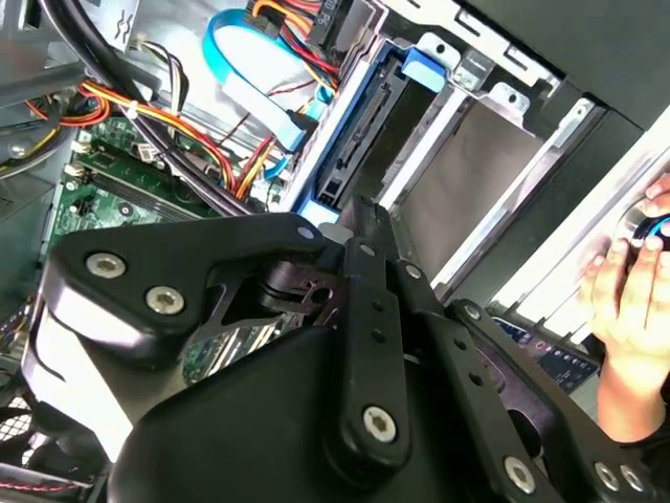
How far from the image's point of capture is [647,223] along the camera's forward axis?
0.351 meters

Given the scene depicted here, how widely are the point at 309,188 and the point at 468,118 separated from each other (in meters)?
0.157

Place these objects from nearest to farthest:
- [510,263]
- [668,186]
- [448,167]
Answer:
[510,263] → [448,167] → [668,186]

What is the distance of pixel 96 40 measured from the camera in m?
0.195

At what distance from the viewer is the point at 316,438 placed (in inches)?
2.58

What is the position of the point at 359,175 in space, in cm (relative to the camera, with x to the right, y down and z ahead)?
(1.1, -3.3, 18.4)

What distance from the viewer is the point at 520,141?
213 mm

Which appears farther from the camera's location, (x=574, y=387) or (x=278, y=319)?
(x=574, y=387)

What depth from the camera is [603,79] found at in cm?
14.6

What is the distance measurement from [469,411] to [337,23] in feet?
0.400

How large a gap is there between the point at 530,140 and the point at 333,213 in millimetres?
105

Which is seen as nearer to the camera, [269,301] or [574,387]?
[269,301]

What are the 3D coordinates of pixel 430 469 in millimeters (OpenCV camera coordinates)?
(16, 37, 70)

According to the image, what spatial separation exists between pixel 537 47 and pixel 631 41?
0.032m

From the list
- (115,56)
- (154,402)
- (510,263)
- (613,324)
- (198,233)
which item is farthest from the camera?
(613,324)

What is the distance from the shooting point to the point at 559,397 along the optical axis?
0.321ft

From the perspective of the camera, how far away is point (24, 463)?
0.293 m

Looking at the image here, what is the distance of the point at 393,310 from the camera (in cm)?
9.4

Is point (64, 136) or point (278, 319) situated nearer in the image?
point (278, 319)

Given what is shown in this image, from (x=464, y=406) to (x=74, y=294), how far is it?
0.070 meters

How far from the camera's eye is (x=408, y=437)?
65 millimetres

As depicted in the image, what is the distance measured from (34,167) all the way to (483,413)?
382 mm

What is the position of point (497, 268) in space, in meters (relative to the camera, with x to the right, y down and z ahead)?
(0.073, 0.009, 0.185)
